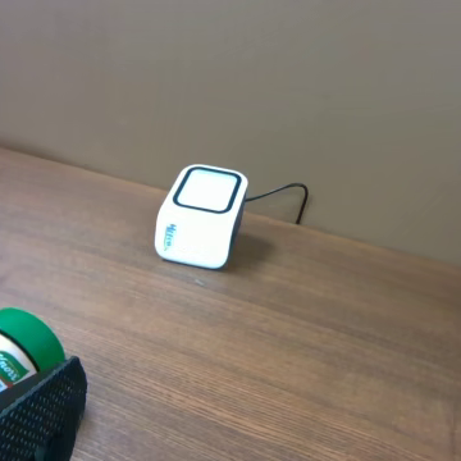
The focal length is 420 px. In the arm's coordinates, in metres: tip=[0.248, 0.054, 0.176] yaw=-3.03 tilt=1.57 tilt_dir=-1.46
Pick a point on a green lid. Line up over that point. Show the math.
Green lid: at (17, 324)
Spot straight below the gripper: below the image
Gap right in the image ≈ -0.159 m
Gap up in the image ≈ 0.150 m
Image right, in the arm's axes = (cos(yaw), sin(yaw)) = (cos(-3.03), sin(-3.03)) = (-0.994, -0.111)
Image up, in the arm's axes = (-sin(yaw), cos(yaw)) = (0.111, -0.994)
Move = gap right × image right + gap up × image up = -0.159 × (-0.994, -0.111) + 0.150 × (0.111, -0.994) = (0.175, -0.131) m
Target = tip + move = (0.248, 0.054) + (0.175, -0.131) = (0.423, -0.077) m
Distance to move = √(0.175² + (-0.131)²) = 0.219 m
Already lined up (within 0.02 m)? 0.219 ≥ 0.02, so no
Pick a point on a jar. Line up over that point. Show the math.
Jar: at (5, 350)
Spot straight below the gripper: below the image
Gap right in the image ≈ -0.155 m
Gap up in the image ≈ 0.129 m
Image right, in the arm's axes = (cos(yaw), sin(yaw)) = (cos(-3.03), sin(-3.03)) = (-0.994, -0.111)
Image up, in the arm's axes = (-sin(yaw), cos(yaw)) = (0.111, -0.994)
Move = gap right × image right + gap up × image up = -0.155 × (-0.994, -0.111) + 0.129 × (0.111, -0.994) = (0.168, -0.111) m
Target = tip + move = (0.248, 0.054) + (0.168, -0.111) = (0.416, -0.057) m
Distance to move = √(0.168² + (-0.111)²) = 0.201 m
Already lined up (within 0.02 m)? 0.201 ≥ 0.02, so no
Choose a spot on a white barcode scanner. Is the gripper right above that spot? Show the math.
White barcode scanner: at (202, 206)
Spot straight below the gripper: below the image
Gap right in the image ≈ -0.081 m
Gap up in the image ≈ 0.390 m
Image right, in the arm's axes = (cos(yaw), sin(yaw)) = (cos(-3.03), sin(-3.03)) = (-0.994, -0.111)
Image up, in the arm's axes = (-sin(yaw), cos(yaw)) = (0.111, -0.994)
Move = gap right × image right + gap up × image up = -0.081 × (-0.994, -0.111) + 0.390 × (0.111, -0.994) = (0.124, -0.379) m
Target = tip + move = (0.248, 0.054) + (0.124, -0.379) = (0.372, -0.325) m
Distance to move = √(0.124² + (-0.379)²) = 0.399 m
Lined up (within 0.02 m)? 0.399 ≥ 0.02, so no
